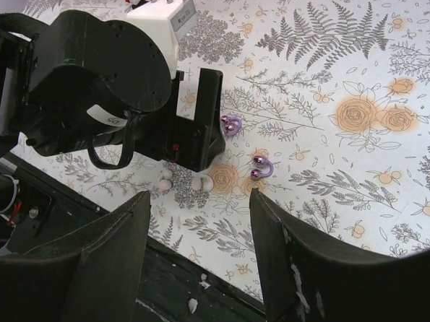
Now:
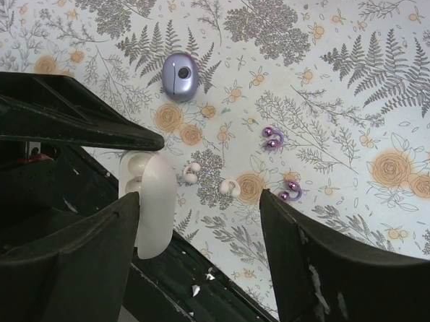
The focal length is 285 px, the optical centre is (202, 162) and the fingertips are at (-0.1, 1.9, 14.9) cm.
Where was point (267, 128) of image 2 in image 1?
[222, 117]
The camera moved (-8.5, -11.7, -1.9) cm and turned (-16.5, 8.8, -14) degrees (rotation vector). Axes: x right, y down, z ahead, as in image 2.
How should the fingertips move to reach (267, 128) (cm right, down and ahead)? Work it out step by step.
In image 1: (222, 117)
Lens distortion: small
With the camera's turn undone = (222, 117) rotated by (16.5, -8.8, 14) degrees = (200, 29)
Shift in y = 29 - 128 = -99 px
Pixels from centre = 29 - 162 = -133 px
Depth = (focal length * move down - pixels from centre * move ahead) / shift = (285 * (-11.7) - (-133) * (-1.9)) / (-99) = (-3334.5 - 252.7) / (-99) = -3587.2 / (-99) = 36.2 cm
Right of the camera = (x - centre x) * depth / focal length = (267 - 202) * 36.2 / 285 = 8.3 cm
Down from the camera = (y - centre y) * depth / focal length = (128 - 162) * 36.2 / 285 = -4.3 cm
Offset = (right, down, depth) - fingertips = (8.3, -4.3, 36.2) - (-0.1, 1.9, 14.9) = (8.4, -6.2, 21.3) cm
Between the fingers? no
